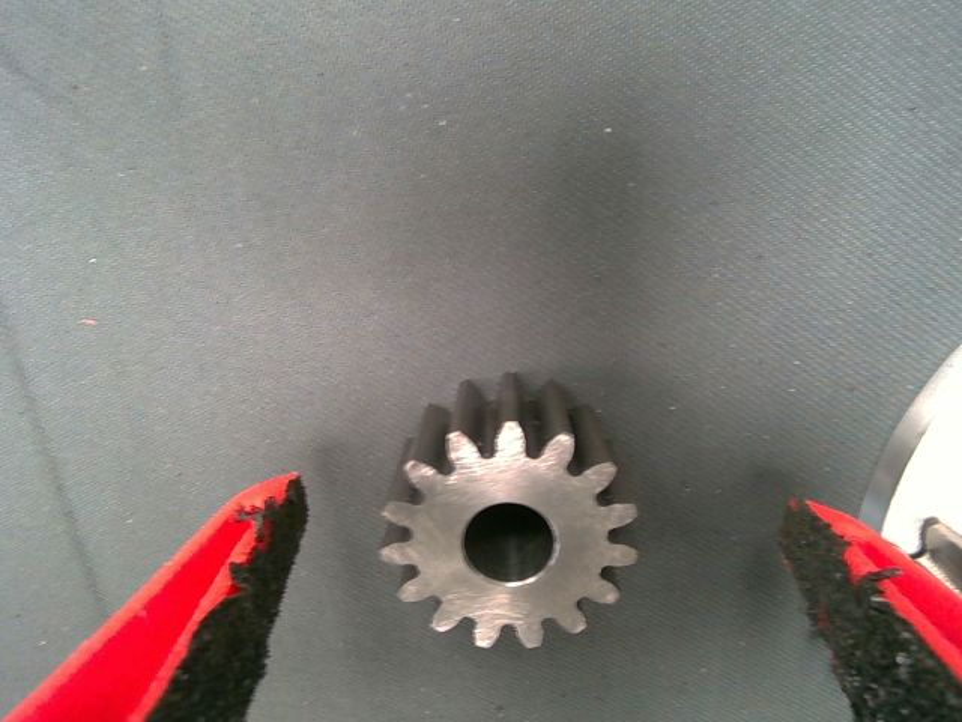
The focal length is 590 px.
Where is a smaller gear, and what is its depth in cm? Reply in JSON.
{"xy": [508, 525], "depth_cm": 10.6}
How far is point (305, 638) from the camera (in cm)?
13.2
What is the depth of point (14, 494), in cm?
12.1
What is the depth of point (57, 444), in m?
0.118
